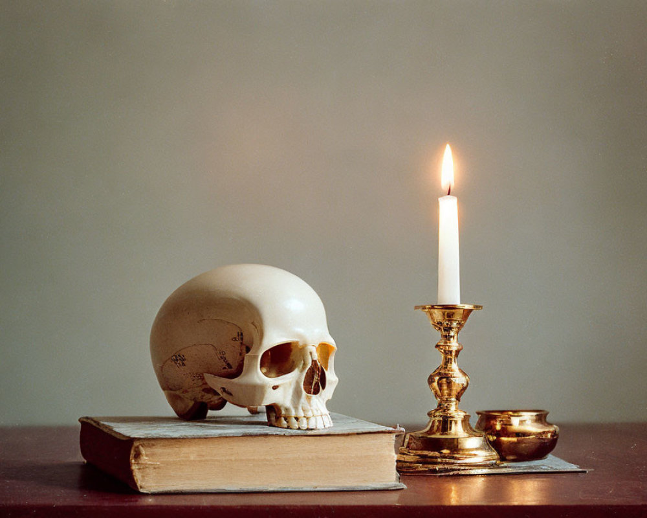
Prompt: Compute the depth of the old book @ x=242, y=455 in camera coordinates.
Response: 110.0 cm

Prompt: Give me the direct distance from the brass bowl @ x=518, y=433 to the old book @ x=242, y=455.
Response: 30.7 cm

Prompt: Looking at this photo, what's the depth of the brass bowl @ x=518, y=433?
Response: 123.4 cm

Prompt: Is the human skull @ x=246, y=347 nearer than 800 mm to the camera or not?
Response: no

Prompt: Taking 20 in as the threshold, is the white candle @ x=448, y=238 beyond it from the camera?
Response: yes

